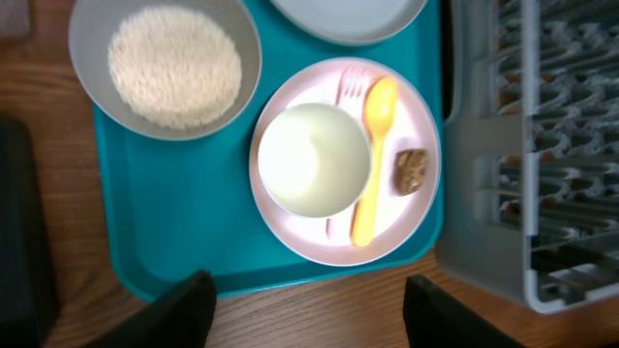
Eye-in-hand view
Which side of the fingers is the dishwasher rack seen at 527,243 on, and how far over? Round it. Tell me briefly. About 0.17 m right.
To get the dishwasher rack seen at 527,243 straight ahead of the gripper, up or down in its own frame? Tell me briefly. Move down.
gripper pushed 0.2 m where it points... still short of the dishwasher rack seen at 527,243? No.
